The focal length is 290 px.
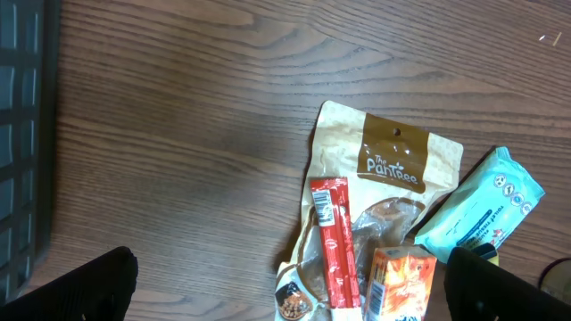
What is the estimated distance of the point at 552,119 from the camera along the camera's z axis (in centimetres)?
30.1

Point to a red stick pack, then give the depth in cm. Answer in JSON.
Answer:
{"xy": [332, 241], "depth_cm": 26.3}

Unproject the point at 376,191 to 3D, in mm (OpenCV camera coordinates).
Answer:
(83, 28, 267)

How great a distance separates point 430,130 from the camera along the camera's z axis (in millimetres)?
288

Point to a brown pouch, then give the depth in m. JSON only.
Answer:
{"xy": [393, 169], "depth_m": 0.268}

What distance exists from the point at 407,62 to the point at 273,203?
0.185 meters

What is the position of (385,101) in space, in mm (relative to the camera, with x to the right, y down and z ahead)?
(94, -57, 276)

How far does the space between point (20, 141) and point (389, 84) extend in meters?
0.296

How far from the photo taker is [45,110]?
0.738 ft

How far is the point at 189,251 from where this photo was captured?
28.9 centimetres

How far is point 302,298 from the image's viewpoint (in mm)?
279

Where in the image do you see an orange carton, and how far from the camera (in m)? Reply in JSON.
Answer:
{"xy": [401, 281], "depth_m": 0.249}

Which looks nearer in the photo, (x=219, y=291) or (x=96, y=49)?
(x=96, y=49)

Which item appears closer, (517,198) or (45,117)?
(45,117)

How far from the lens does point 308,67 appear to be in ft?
0.855

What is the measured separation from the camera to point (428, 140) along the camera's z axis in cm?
28.4

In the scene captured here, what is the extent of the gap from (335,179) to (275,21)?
0.147 meters

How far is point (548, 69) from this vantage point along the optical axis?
0.288 meters

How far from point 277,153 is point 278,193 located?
0.040 m

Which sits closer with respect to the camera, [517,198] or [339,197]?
[339,197]
